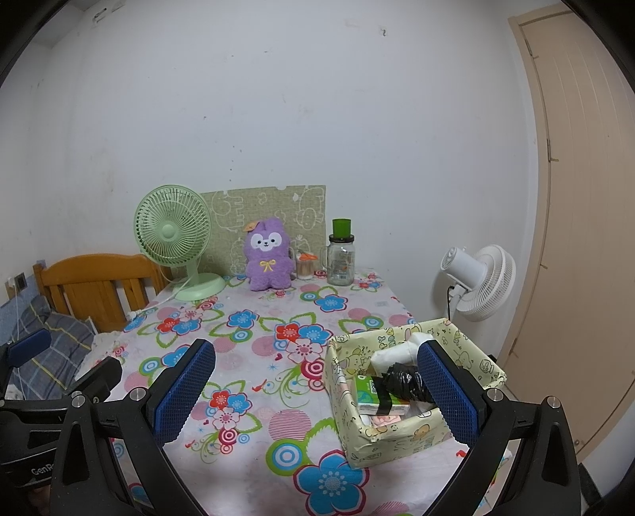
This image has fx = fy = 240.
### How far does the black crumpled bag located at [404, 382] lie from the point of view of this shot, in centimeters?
27 cm

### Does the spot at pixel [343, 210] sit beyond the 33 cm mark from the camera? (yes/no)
yes

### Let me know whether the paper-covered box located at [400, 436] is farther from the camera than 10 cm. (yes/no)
yes

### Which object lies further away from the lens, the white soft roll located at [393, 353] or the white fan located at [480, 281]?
the white fan

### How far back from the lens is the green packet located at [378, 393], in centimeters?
28 cm

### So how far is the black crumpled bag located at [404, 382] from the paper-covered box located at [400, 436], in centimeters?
10 cm

